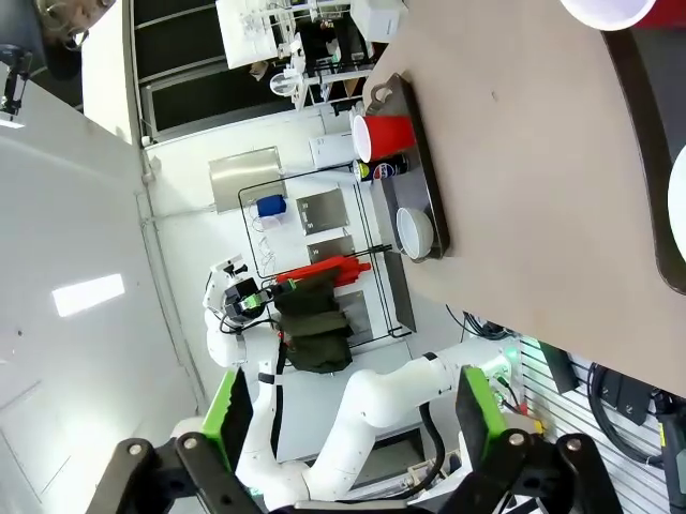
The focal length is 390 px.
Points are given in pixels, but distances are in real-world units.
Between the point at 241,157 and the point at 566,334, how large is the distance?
3935 millimetres

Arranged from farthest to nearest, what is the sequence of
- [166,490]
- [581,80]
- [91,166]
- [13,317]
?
[91,166], [13,317], [581,80], [166,490]

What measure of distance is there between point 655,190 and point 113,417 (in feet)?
10.266

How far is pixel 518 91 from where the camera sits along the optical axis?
0.422 metres

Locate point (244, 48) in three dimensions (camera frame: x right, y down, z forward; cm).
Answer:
(-66.6, -146.1, 228.8)

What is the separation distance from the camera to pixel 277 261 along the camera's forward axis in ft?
13.312

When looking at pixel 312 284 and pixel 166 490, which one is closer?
pixel 166 490

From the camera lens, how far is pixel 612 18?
0.524ft

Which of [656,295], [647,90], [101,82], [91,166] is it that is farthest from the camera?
[101,82]

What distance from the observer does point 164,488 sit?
85 mm

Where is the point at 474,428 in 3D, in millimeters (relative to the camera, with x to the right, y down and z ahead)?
(42, 53, 114)

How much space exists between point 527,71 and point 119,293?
3371 millimetres

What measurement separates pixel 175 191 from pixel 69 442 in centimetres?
283.9

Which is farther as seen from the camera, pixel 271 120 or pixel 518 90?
pixel 271 120

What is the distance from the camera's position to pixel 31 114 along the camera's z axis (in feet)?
6.608

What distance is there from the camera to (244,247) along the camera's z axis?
13.221ft

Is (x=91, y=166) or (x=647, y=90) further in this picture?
(x=91, y=166)

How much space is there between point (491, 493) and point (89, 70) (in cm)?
488.5

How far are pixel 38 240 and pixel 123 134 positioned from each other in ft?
6.405

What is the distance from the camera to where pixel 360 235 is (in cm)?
413.7

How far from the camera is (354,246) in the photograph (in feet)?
13.625

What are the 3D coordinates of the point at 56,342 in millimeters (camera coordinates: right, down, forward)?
(-1849, 496, 1986)

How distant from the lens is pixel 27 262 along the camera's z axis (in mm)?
1846
